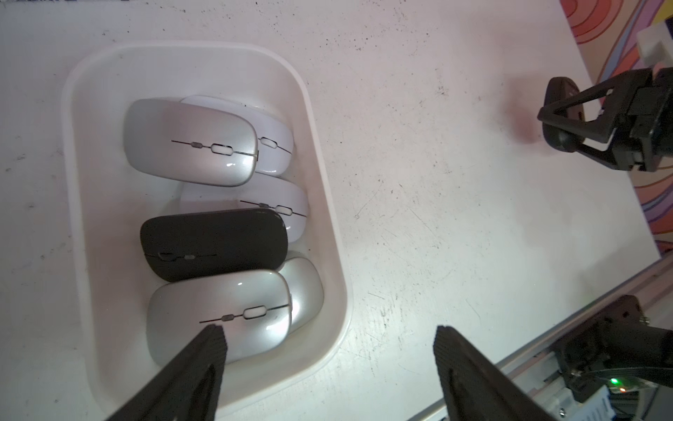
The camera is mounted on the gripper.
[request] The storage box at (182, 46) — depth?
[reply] approximately 0.179 m
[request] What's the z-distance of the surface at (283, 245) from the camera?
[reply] approximately 0.200 m
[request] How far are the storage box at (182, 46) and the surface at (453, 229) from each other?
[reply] approximately 0.325 m
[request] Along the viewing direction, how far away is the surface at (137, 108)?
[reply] approximately 0.190 m
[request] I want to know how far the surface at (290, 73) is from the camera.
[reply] approximately 0.203 m
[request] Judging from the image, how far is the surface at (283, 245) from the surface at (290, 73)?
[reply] approximately 0.138 m
